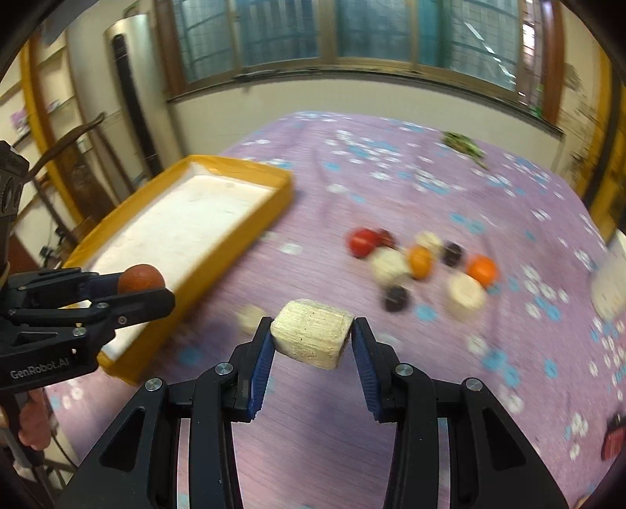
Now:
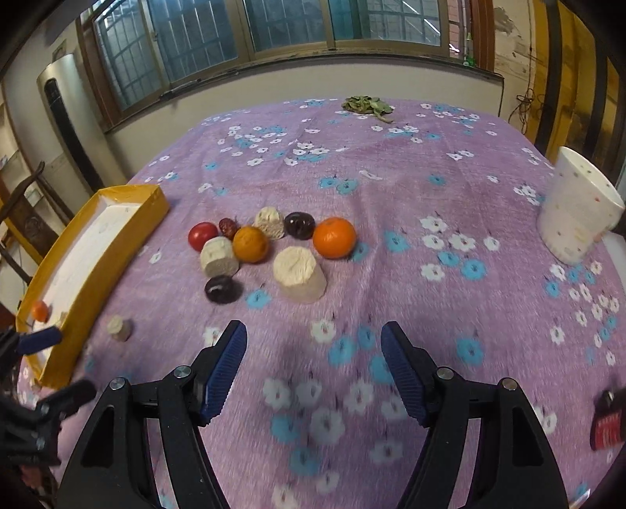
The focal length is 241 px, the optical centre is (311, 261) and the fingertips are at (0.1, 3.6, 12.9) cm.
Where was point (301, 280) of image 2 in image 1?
[472, 303]
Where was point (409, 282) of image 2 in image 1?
[520, 314]
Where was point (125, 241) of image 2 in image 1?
[255, 223]
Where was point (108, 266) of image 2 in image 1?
[232, 245]
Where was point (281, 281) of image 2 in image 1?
[460, 302]
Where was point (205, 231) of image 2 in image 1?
[370, 238]
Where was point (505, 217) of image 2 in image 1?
[570, 276]
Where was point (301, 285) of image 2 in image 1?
[471, 307]
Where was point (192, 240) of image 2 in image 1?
[355, 244]
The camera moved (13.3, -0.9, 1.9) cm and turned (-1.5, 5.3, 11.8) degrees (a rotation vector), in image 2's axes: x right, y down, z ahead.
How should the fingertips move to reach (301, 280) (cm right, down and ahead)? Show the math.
Same point in image 1: (472, 303)
Lens distortion: too large to triangulate
Estimated depth ≈ 16.1 cm
Right of the camera = (x − centre x) × depth ÷ focal length = (301 − 311) × 16.1 ÷ 241 = -0.7 cm
Down from the camera = (y − centre y) × depth ÷ focal length = (280 − 261) × 16.1 ÷ 241 = 1.3 cm
Offset = (right, down, depth) − fingertips = (-0.7, 1.3, 16.1) − (0.1, 3.6, 12.9) = (-0.8, -2.3, 3.2) cm
Between the fingers? no
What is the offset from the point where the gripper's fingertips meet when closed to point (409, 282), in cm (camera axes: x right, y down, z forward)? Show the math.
Same point in image 1: (520, 314)
Lens distortion: too large to triangulate
Estimated depth ≈ 17.7 cm
Right of the camera ≈ 7.7 cm
Down from the camera ≈ 1.6 cm
Offset = (right, down, depth) − fingertips = (7.7, 1.6, 17.7) − (0.1, 3.6, 12.9) = (7.6, -2.0, 4.8) cm
Between the fingers? no
